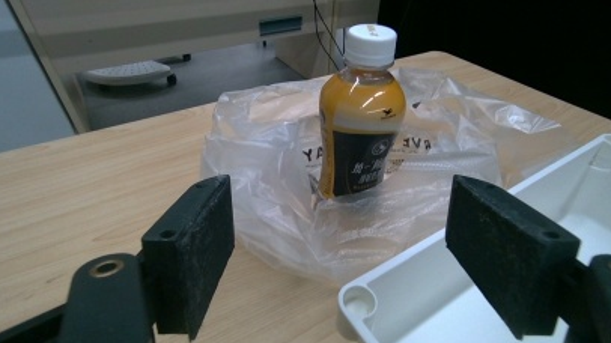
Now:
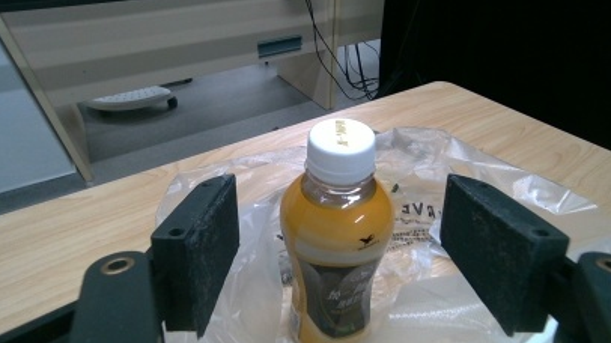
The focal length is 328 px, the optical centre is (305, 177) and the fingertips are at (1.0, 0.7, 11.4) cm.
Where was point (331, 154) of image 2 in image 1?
[366, 40]
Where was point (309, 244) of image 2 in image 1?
[344, 115]
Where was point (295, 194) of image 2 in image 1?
[334, 82]
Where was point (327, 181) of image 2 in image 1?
[361, 64]
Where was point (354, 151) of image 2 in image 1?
[382, 38]
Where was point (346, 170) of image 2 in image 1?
[376, 54]
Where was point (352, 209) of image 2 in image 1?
[378, 87]
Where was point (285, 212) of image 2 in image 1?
[325, 97]
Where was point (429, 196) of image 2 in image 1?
[426, 132]
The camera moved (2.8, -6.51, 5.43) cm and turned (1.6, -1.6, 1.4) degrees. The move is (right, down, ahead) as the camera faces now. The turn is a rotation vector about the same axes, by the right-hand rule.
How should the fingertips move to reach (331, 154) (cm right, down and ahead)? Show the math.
In image 1: (366, 40)
Lens distortion: small
Without the rotation = (366, 40) rotated by (-1.6, 1.6, -1.4) degrees = (372, 48)
Disparity in y = 48 - 154 = -106 px
Pixels from centre = 48 - 177 = -129 px
Depth = (focal length × move down - pixels from centre × move ahead) / disparity = (328 × (-6.51) - (-129) × 5.43) / (-106) = (-2135.28 - (-700.47)) / (-106) = -1434.81 / (-106) = 13.5 cm
Right of the camera = (x - centre x) × depth / focal length = (331 - 305) × 13.5 / 328 = 1.1 cm
Down from the camera = (y - centre y) × depth / focal length = (154 - 177) × 13.5 / 328 = -0.9 cm
Offset = (right, down, depth) - fingertips = (1.1, -0.9, 13.5) - (1.0, 0.7, 11.4) = (0.1, -1.6, 2.1) cm
If I closed now, would that point be between the fingertips? no
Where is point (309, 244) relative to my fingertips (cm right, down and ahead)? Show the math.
In image 1: (344, 115)
Lens distortion: small
Without the rotation = (344, 115) rotated by (-1.6, 1.6, -1.4) degrees = (352, 123)
Disparity in y = 123 - 244 = -121 px
Pixels from centre = 123 - 177 = -54 px
Depth = (focal length × move down - pixels from centre × move ahead) / disparity = (328 × (-6.51) - (-54) × 5.43) / (-121) = (-2135.28 - (-293.22)) / (-121) = -1842.06 / (-121) = 15.2 cm
Right of the camera = (x - centre x) × depth / focal length = (309 - 305) × 15.2 / 328 = 0.2 cm
Down from the camera = (y - centre y) × depth / focal length = (244 - 177) × 15.2 / 328 = 3.1 cm
Offset = (right, down, depth) - fingertips = (0.2, 3.1, 15.2) - (1.0, 0.7, 11.4) = (-0.8, 2.4, 3.8) cm
If I closed now, would that point be between the fingertips? no
